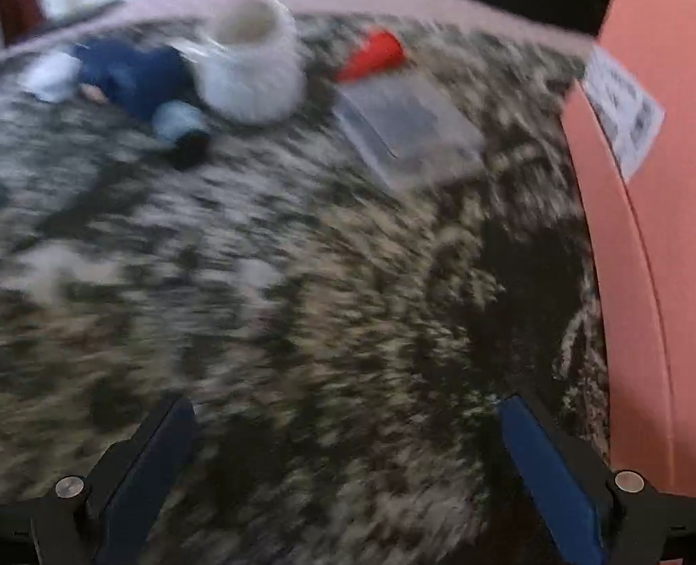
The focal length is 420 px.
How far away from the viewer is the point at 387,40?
0.251 metres

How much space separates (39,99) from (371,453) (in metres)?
0.374

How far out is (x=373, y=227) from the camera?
18.3 cm

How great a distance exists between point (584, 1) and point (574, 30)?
6.5cm

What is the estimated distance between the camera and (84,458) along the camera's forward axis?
11.8 centimetres

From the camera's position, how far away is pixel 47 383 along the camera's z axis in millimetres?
133

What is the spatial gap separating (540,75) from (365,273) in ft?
0.799

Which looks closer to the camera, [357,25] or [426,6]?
[357,25]

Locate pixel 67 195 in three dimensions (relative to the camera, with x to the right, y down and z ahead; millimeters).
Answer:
(-155, -48, 195)

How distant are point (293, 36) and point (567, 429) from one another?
0.730ft

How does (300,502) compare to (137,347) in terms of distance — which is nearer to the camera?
(300,502)

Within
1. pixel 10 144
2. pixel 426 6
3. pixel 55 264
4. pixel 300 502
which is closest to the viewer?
pixel 300 502

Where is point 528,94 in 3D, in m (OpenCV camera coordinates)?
(0.128, -0.133, 0.260)

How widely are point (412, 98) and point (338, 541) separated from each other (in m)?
0.207

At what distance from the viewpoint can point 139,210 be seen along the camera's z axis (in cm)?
18.7

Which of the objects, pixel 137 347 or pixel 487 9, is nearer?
pixel 137 347

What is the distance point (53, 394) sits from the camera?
5.13 inches

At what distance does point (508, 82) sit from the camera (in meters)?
0.268

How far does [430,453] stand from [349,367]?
4.1cm

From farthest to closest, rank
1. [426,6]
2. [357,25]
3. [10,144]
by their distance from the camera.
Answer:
[426,6], [357,25], [10,144]

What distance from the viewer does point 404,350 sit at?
148mm

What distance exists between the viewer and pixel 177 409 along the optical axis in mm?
101

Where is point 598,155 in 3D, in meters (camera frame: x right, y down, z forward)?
(0.131, -0.066, 0.187)
